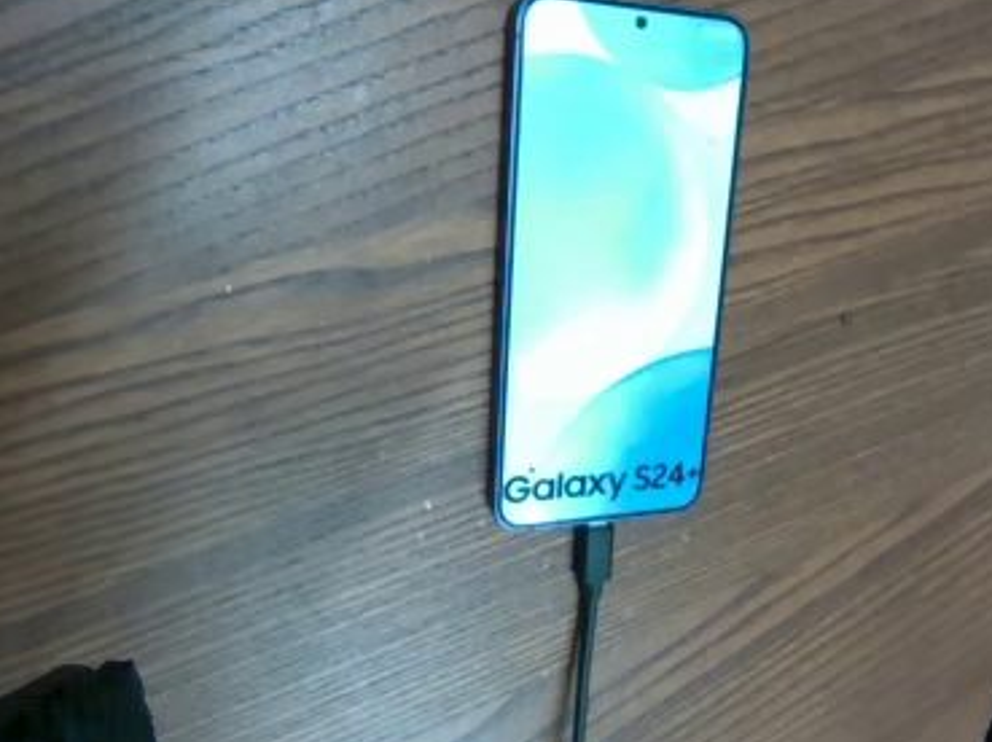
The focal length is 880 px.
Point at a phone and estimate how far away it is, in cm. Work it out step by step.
Pixel: (627, 68)
Edge pixels: (603, 519), (631, 1)
Apparent size = sqrt((631 - 603)^2 + (519 - 1)^2) = 519 px
Real size: about 15.7 cm
Distance from the camera = focal length * real size / apparent size = 880 * 15.7 / 519 = 26.6 cm
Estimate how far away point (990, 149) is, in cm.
32.3
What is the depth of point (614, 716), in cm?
32.3
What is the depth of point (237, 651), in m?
0.259
